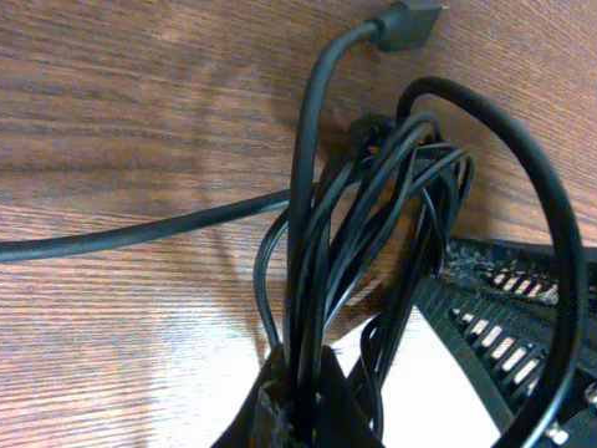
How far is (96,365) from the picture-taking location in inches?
4.77

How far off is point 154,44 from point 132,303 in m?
0.074

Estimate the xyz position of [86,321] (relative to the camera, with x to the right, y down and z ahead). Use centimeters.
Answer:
(-6.1, 2.8, 11.7)

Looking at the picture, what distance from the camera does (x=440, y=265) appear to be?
0.160 meters

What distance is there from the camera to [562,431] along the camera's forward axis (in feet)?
0.399

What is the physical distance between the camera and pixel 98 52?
10.3 centimetres

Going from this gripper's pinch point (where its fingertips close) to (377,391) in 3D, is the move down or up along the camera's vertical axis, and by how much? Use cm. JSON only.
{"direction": "down", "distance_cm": 3.2}

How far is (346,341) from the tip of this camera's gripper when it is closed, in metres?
0.075

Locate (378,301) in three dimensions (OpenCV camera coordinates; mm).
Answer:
(34, 33, 170)

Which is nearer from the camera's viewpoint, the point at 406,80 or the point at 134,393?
the point at 134,393

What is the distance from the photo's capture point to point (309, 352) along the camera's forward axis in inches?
3.19

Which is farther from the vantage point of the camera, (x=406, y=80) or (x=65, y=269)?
(x=406, y=80)

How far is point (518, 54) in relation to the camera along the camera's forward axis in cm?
17.5

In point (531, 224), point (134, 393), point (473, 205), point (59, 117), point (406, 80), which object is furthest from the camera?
point (531, 224)

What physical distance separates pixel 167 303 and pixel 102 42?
7.5cm

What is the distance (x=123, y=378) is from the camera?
0.126 metres

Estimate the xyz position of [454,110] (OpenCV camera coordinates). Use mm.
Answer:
(65, -47, 165)

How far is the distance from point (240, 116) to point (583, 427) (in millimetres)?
140

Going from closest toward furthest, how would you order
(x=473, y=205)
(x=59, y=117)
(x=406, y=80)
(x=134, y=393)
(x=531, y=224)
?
1. (x=59, y=117)
2. (x=134, y=393)
3. (x=406, y=80)
4. (x=473, y=205)
5. (x=531, y=224)

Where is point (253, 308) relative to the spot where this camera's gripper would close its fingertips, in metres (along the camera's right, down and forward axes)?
(-0.018, -0.005, 0.047)

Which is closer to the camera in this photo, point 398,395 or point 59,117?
point 59,117

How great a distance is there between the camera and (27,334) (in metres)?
0.110

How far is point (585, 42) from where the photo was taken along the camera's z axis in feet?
0.643

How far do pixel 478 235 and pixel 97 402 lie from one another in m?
0.169

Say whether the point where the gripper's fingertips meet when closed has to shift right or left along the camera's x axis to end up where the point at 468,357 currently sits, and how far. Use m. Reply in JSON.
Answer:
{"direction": "right", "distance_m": 0.059}

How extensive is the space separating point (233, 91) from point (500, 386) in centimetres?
13.1

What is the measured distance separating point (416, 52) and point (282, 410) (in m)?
0.134
